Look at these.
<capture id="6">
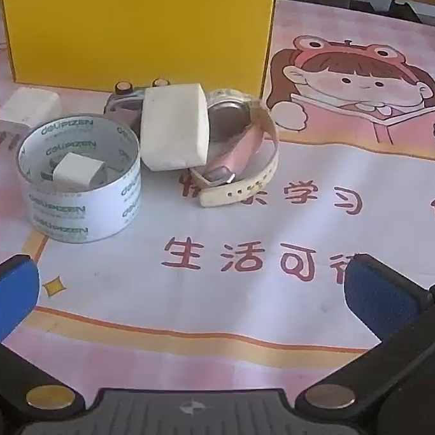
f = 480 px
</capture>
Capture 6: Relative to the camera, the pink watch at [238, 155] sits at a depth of 0.334 metres.
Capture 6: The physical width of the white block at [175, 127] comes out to 0.045 metres.
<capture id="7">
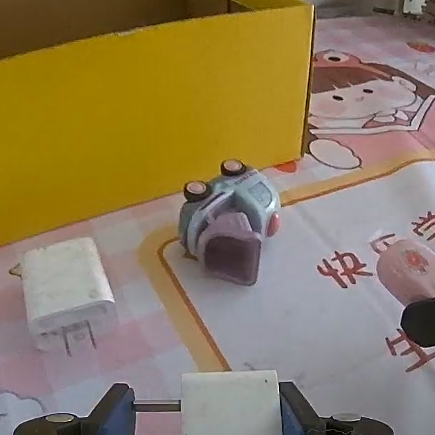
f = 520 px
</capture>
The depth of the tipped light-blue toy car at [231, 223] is 0.272 metres.
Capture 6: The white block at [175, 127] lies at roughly 0.315 metres from the camera.
